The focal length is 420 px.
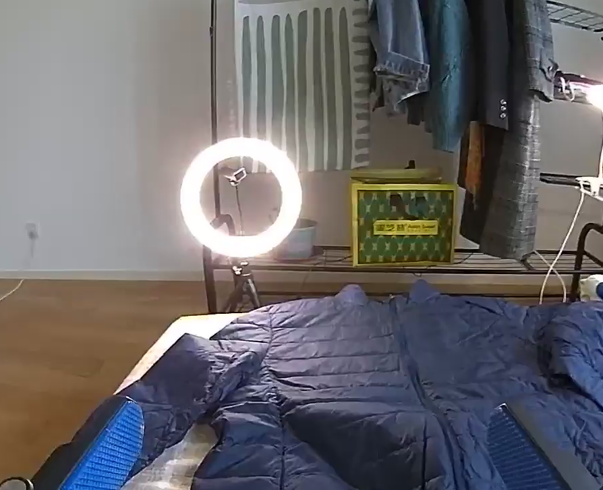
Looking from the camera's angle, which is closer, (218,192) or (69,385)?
(218,192)

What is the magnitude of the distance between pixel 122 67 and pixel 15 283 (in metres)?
1.380

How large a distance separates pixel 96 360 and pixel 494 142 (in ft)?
4.874

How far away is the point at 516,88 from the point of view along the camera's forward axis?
0.988 metres

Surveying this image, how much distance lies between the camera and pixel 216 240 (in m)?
0.920

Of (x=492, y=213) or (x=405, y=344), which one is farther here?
(x=492, y=213)

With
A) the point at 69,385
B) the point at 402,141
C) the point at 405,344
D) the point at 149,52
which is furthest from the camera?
the point at 149,52

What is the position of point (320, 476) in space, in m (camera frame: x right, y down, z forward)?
(0.020, 0.258, 0.411)

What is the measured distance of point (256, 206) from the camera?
941 mm

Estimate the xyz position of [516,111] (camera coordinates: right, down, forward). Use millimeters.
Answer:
(594, -389, 1010)

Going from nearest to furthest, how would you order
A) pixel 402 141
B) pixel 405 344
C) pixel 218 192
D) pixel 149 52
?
pixel 405 344
pixel 218 192
pixel 402 141
pixel 149 52

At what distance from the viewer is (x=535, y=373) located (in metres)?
0.540

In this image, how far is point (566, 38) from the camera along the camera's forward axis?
4.002ft

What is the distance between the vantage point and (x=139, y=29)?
5.442ft

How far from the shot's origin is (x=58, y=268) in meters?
2.082

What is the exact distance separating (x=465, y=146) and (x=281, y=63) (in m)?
0.662

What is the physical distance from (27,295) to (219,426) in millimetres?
1901

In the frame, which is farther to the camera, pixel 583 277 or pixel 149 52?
pixel 149 52

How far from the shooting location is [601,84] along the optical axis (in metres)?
0.951

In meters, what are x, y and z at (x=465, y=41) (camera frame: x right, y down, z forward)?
(0.445, -0.576, 0.991)

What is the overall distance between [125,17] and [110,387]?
5.380 ft

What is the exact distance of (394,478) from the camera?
14.83 inches

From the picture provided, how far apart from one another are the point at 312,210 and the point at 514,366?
1.033 metres
